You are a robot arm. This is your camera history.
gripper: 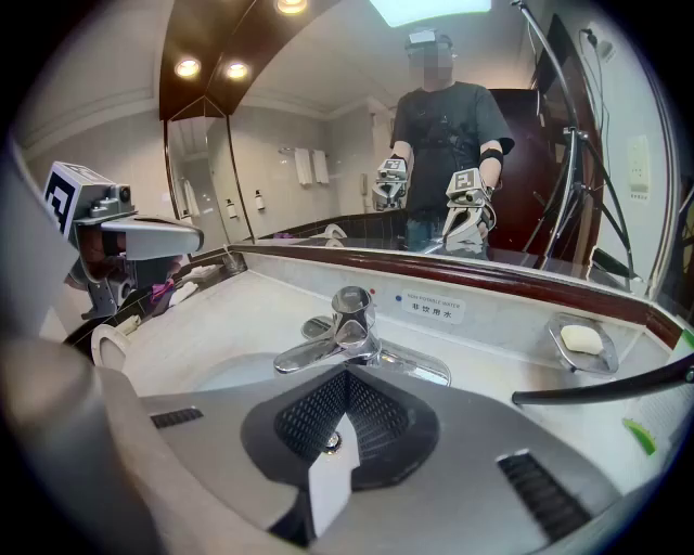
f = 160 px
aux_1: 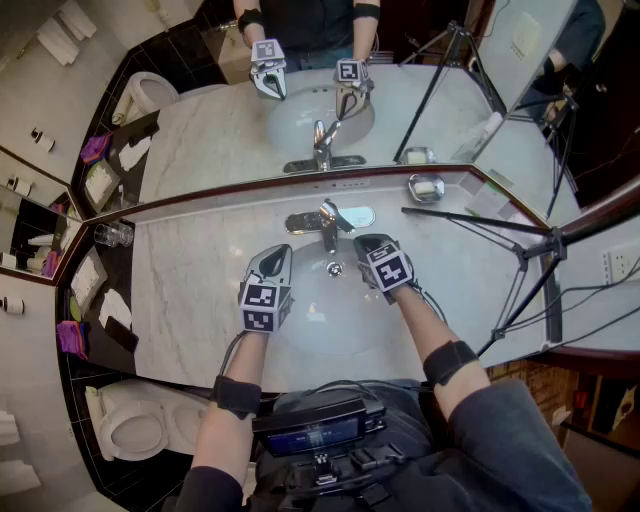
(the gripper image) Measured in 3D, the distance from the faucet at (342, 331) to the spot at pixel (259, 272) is 63 centimetres.
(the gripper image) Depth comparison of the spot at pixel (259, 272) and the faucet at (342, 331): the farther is the spot at pixel (259, 272).
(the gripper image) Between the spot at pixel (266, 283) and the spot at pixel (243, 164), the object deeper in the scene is the spot at pixel (243, 164).
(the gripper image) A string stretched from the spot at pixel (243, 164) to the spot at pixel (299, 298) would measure 140 centimetres.
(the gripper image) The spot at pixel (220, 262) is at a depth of 86 centimetres.
